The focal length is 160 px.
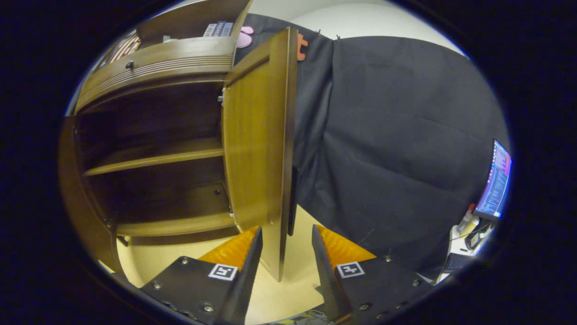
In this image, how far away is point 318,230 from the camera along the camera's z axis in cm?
12.9

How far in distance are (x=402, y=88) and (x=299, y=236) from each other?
1.014 m

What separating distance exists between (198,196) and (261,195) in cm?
54.5

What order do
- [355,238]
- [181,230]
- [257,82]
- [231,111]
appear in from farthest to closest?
1. [355,238]
2. [181,230]
3. [231,111]
4. [257,82]

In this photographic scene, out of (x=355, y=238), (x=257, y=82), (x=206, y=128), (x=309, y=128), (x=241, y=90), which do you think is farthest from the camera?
(x=309, y=128)

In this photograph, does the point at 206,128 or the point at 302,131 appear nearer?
the point at 206,128

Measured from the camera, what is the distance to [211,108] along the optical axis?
0.520 metres

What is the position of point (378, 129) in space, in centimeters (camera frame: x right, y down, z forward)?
(53.2, -22.0, 76.3)

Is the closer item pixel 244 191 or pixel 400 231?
pixel 244 191

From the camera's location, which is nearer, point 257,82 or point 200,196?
point 257,82

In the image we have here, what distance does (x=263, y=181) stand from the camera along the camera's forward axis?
0.607 feet

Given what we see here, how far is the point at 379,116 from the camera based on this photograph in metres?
0.750

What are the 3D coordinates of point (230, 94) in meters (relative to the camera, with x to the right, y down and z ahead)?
(-0.121, -0.162, 0.273)

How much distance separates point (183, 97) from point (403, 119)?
1053 millimetres

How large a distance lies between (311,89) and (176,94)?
90.6 cm

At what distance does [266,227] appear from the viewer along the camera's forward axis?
0.210 metres

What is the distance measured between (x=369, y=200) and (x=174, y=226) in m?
0.996

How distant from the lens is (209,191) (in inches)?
24.85

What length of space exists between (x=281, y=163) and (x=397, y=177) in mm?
802

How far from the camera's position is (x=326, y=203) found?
1135 millimetres

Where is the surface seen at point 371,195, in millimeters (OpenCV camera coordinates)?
(502, 220, 797)

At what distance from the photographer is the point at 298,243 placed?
1.570 feet

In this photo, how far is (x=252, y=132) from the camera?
0.192 metres
